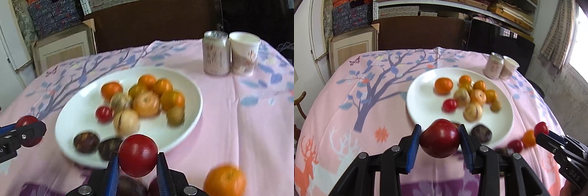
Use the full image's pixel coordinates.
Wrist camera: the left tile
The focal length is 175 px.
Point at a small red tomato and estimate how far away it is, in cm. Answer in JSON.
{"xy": [138, 157], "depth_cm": 11.3}
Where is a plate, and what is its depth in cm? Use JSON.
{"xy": [190, 96], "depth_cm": 28.8}
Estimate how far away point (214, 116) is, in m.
0.27
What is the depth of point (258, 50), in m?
0.40
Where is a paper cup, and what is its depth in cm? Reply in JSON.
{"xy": [244, 52], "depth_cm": 29.4}
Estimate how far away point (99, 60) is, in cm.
56.0
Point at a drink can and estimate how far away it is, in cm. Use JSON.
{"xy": [216, 53], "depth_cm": 32.5}
